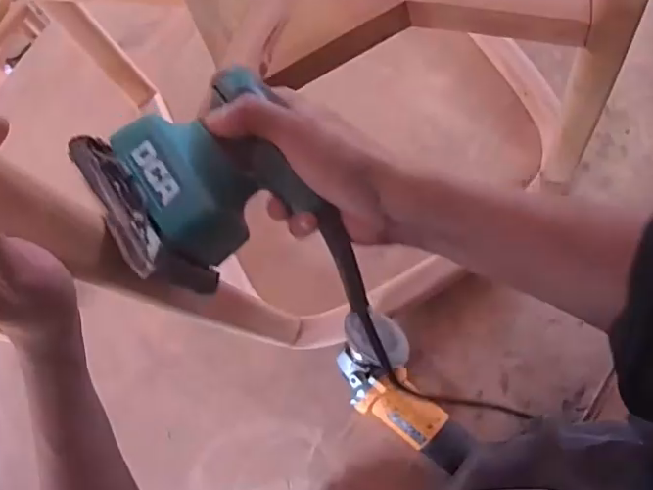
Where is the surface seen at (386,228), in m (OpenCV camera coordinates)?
(0.036, -0.010, 0.364)

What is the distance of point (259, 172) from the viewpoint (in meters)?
0.37

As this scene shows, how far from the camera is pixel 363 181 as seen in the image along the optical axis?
34.5cm

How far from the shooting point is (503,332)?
0.79 metres

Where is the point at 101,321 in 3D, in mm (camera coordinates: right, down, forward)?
(-357, 132, 914)

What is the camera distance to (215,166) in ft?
1.19

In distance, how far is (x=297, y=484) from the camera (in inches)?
31.70

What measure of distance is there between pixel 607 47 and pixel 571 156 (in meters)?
0.24

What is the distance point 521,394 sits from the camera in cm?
76.7

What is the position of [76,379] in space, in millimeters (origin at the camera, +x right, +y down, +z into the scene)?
(-141, 81, 318)

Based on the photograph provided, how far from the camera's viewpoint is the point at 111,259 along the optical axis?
1.151 feet

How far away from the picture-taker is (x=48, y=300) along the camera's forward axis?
27.7cm

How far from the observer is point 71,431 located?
317mm
